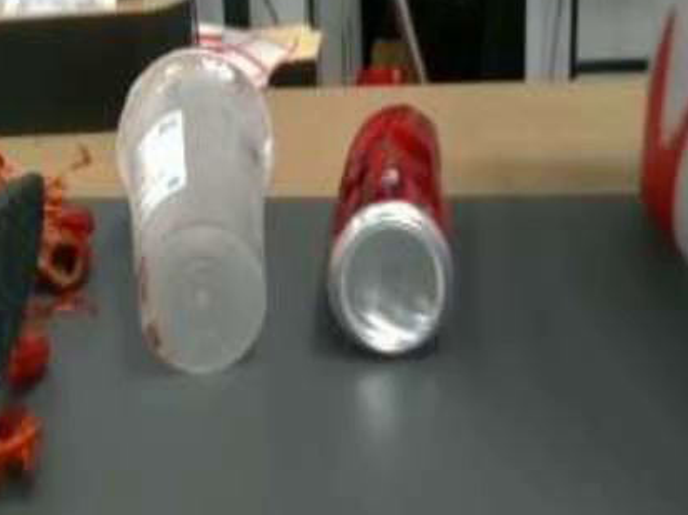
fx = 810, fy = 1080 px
Prompt: Need depth of the cup from the camera. Answer in centimeters. Digits only.
Response: 42.4

Prompt: Need depth of the can from the camera. Answer in centimeters. Digits only.
Response: 36.8

Prompt: Please estimate the real-world length of the can, taking its longest visible dimension. Answer in centimeters. Digits only.
Response: 12.8

Prompt: Looking at the picture, what's the actual width of the can in centimeters? Digits only.
Response: 5.4

Prompt: Would you mind estimating how wide the cup is in centimeters? Digits only.
Response: 6.4

